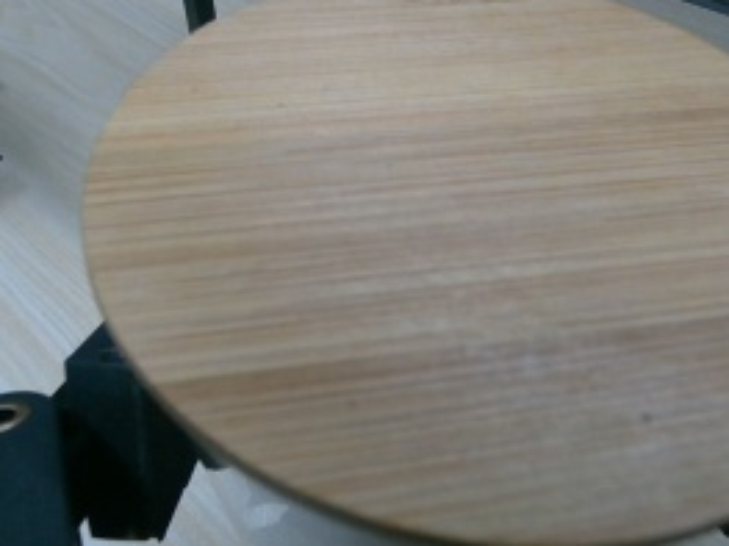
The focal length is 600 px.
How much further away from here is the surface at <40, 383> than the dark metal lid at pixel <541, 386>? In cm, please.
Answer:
no dark metal lid in view
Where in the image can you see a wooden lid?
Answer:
<486, 239>
